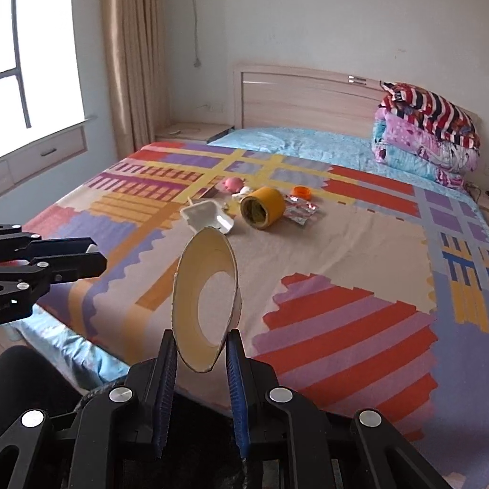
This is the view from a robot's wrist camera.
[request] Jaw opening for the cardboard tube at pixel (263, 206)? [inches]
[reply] 2.3 inches wide.
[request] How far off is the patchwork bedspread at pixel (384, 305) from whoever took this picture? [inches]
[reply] The patchwork bedspread at pixel (384, 305) sits about 10.1 inches away.
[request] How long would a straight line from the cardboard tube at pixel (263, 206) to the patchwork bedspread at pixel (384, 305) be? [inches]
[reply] Best guess: 7.0 inches.
